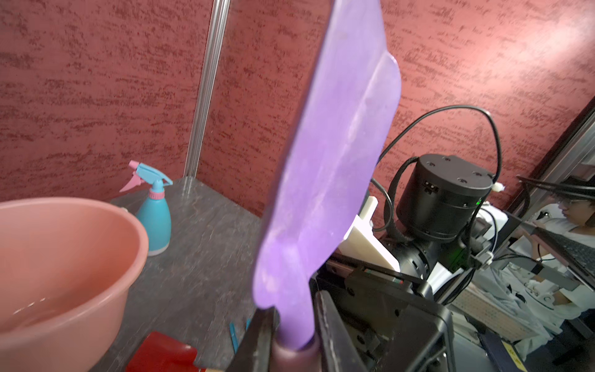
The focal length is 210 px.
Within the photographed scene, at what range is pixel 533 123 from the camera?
51.9 cm

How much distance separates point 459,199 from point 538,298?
1.160 metres

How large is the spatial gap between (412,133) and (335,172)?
0.629 m

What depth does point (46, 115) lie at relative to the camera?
1.400 ft

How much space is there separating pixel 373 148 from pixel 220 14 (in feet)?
2.642

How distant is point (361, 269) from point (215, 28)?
0.808m

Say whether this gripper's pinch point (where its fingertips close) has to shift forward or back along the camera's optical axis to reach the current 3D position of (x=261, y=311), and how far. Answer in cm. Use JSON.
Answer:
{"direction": "back", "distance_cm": 1.7}

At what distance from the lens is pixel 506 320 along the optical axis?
2.299ft

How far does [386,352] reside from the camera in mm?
121

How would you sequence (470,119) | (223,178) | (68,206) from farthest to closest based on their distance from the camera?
(223,178) > (470,119) > (68,206)

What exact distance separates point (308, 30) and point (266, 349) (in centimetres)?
73.9

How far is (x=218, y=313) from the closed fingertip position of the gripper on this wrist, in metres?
0.451

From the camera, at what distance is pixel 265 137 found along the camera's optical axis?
2.478 ft

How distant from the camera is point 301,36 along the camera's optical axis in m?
0.635

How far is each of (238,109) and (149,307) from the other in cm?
59.9

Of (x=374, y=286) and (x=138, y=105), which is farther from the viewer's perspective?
(x=138, y=105)

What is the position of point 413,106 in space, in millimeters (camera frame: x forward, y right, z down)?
(589, 335, -206)

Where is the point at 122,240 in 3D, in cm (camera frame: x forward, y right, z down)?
(34.2, -28.2, 8.5)

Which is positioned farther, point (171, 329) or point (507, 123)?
point (507, 123)

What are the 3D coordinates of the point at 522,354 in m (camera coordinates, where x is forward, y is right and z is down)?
(0.704, 0.767, 0.537)

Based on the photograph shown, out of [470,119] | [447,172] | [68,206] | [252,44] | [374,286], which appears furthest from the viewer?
[252,44]

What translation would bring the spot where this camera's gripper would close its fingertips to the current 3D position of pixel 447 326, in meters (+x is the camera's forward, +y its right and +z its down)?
(0.023, 0.086, 0.025)

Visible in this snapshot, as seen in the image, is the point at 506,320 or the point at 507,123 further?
the point at 506,320

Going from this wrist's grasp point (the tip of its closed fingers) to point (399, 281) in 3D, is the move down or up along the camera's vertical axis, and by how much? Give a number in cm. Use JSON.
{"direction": "down", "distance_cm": 1.9}

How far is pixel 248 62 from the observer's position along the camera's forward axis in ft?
2.314

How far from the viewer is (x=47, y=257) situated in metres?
0.325

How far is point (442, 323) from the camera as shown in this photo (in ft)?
0.385
